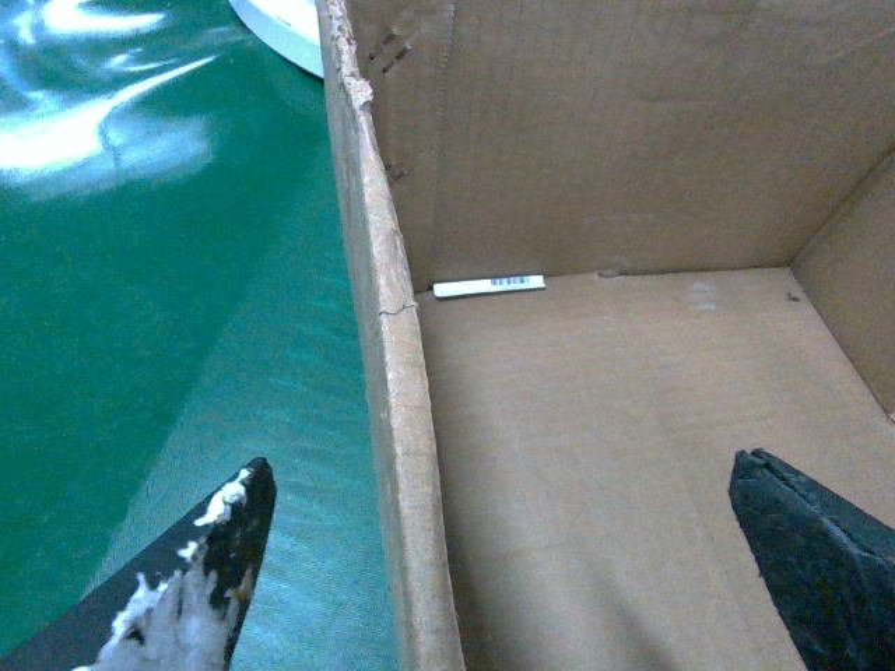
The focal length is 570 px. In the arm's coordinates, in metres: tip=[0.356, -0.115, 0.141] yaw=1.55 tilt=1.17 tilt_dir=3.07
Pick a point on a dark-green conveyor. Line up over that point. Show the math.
Dark-green conveyor: pixel (169, 351)
Where the gripper would land: (441, 650)
Offset right in the image ≈ -0.159 m
Offset up in the image ≈ 0.157 m
Image right, in the arm's axes = (cos(yaw), sin(yaw)) = (cos(1.55), sin(1.55)) = (0.021, 1.000)
Image up, in the arm's axes = (-sin(yaw), cos(yaw)) = (-1.000, 0.021)
Move = offset right · image right + offset up · image up = -0.159 · (0.021, 1.000) + 0.157 · (-1.000, 0.021) = (-0.160, -0.156) m
Goal = tip + move = (0.356, -0.115) + (-0.160, -0.156) = (0.196, -0.271) m
Length of the move = √((-0.160)² + (-0.156)²) = 0.223 m
Lined up before moving (within 0.02 m)? 0.223 ≥ 0.02, so no
